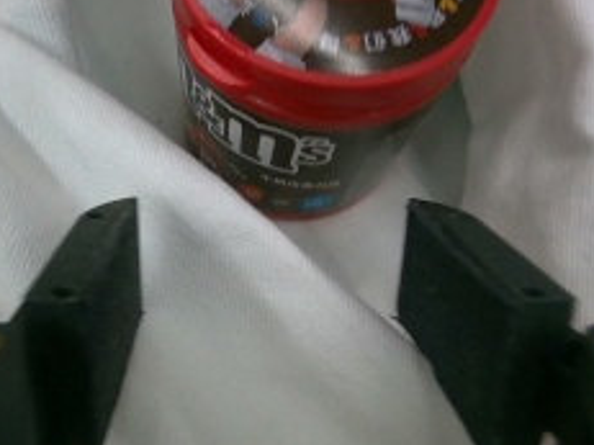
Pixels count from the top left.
- Please report the distance between the lens and the spot at 407,392. Reply in plain English.
- The range from the camera to the spot at 407,392 is 87 millimetres.
- Please report the distance between the lens and the spot at 469,9. Reply in plain English.
- The range from the camera to the spot at 469,9 is 104 millimetres.
- Please report the distance between the lens and the candy tub at 333,39. Reply in plain English.
- The range from the camera to the candy tub at 333,39 is 98 millimetres.
- Please report the distance between the lens and the spot at 533,81. Reply in plain English.
- The range from the camera to the spot at 533,81 is 124 millimetres.
